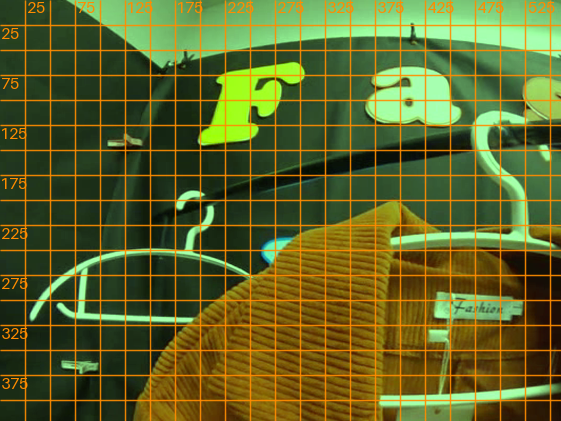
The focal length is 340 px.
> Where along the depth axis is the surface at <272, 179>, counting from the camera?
It's 32.1 centimetres away.
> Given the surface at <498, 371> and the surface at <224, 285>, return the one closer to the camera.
Pretty sure it's the surface at <498, 371>.
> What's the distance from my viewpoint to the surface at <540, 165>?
58.7 centimetres or so.
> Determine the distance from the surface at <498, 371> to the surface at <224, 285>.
They're about 65.9 centimetres apart.
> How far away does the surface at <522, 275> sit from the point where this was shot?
Close to 15.8 centimetres.
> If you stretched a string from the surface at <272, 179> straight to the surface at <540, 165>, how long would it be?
The distance is about 64.2 centimetres.
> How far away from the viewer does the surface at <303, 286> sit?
About 12.7 centimetres from the camera.
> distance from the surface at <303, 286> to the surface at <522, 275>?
About 13.6 centimetres apart.
